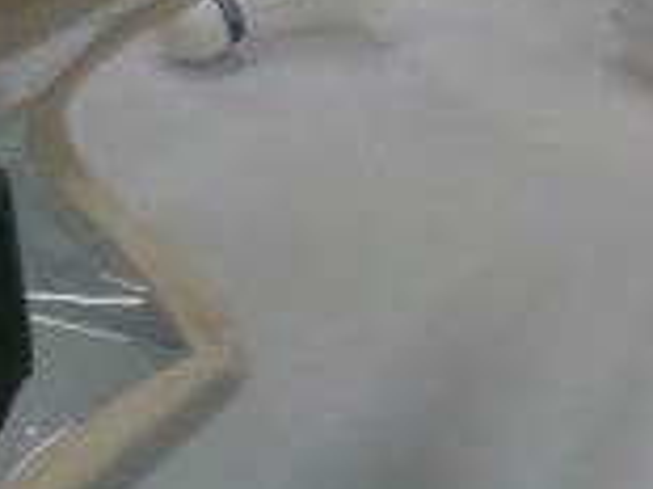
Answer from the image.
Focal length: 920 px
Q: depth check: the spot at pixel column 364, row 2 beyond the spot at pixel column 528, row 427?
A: Yes
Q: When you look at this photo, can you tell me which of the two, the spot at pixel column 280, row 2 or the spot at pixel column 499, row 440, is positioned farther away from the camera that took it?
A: spot at pixel column 280, row 2
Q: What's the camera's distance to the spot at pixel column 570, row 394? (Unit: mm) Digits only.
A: 200
